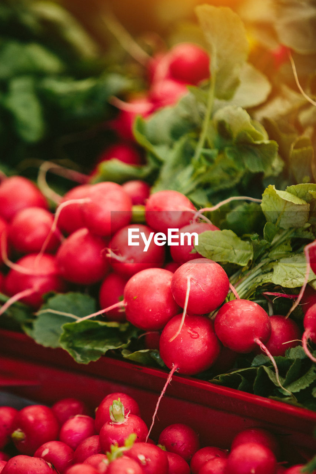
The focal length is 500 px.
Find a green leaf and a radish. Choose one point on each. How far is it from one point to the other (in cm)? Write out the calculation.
Green leaf: at (224, 46), depth: about 27.1 cm
Radish: at (150, 299), depth: about 22.3 cm
Gap in the image plane: about 13.8 cm
Depth gap = 27.1 - 22.3 = 4.8 cm
Straight-line distance = sqrt(gap in the image plane^2 + depth gap^2) = sqrt(13.8^2 + 4.8^2) = 14.6 cm
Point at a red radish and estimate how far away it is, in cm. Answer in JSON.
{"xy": [34, 279], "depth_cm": 28.3}
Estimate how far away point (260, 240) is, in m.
0.23
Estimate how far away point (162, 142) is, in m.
0.32
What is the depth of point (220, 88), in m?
0.28
